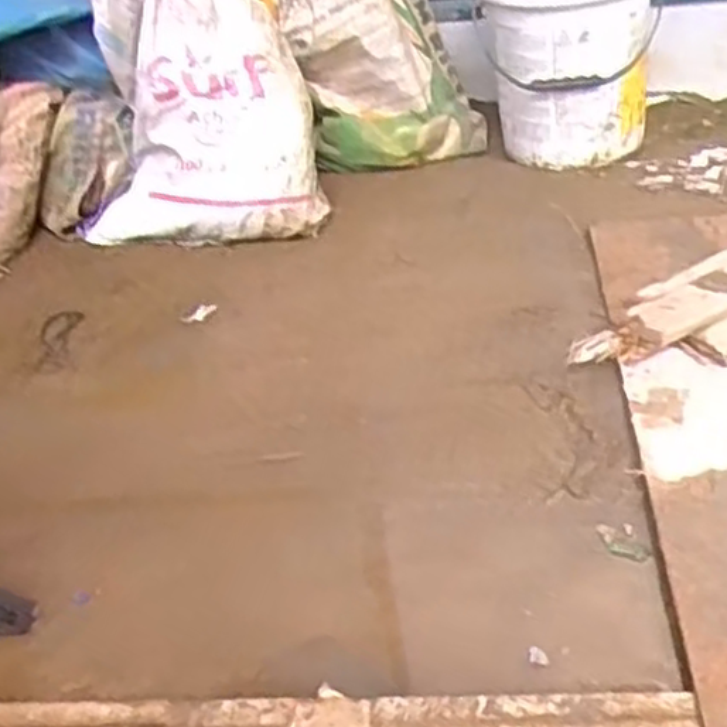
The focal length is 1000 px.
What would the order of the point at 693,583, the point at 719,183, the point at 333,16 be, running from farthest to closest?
the point at 333,16 → the point at 719,183 → the point at 693,583

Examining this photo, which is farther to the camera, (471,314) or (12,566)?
(471,314)

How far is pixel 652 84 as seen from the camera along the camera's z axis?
193.7cm

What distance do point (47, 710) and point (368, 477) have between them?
1.418 ft

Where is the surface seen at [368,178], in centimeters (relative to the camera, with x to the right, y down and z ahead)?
(1.0, -34.0, 185.4)

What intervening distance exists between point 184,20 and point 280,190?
308 mm

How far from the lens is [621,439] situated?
45.02 inches

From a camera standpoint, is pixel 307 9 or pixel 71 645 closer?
pixel 71 645

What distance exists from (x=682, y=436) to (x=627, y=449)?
2.49 inches

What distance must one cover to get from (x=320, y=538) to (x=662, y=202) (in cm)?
83.7

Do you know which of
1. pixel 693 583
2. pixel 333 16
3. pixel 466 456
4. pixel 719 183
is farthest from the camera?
pixel 333 16

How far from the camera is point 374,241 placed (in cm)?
166.5

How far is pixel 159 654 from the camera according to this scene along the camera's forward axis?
39.00 inches

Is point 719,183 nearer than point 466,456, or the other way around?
point 466,456

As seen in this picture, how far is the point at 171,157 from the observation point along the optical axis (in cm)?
173.6

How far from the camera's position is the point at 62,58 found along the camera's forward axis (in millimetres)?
1830

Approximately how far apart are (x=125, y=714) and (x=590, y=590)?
0.460m

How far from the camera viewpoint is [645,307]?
4.165ft

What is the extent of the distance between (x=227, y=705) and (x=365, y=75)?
1234mm

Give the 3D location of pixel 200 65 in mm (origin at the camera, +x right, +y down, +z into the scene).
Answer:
(-264, -483, 1655)

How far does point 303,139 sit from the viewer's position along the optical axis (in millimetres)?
1678

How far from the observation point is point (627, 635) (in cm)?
95.2

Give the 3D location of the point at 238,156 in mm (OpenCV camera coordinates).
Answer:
(-206, -342, 1676)
